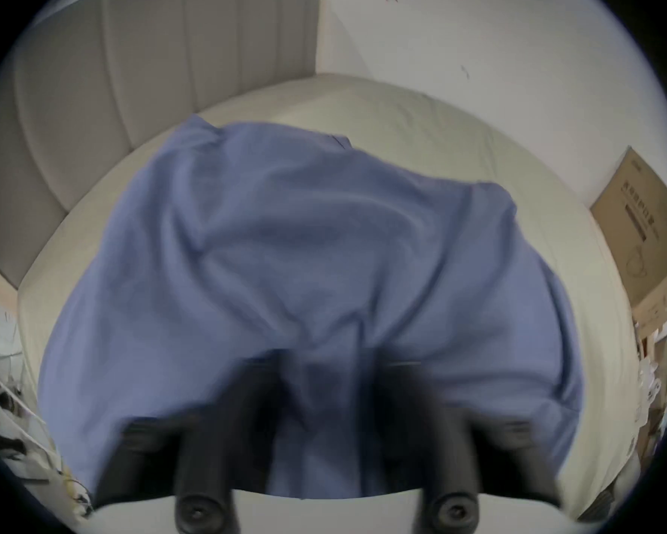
Give the 3D distance separating the spot at <424, 194> and the spot at <472, 318>. Measure in cm. Answer in JSON. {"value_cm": 11.9}
How much farther off is the spot at <360, 217> than the spot at <364, 363>, in cm? Answer in JSON. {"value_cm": 4.9}
Next: the spot at <424, 194> or the spot at <335, 435>, which is closer to the camera? Answer in JSON. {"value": "spot at <335, 435>"}
Is the spot at <253, 118> further back in the scene than the spot at <472, 318>? Answer in JSON. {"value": true}
Give me the range from the camera to the spot at <218, 192>. Measure in cm. Answer in JSON. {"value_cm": 15.2}
The spot at <364, 363> to the spot at <335, 435>, how far, in cm? Answer in JSON. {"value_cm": 4.3}
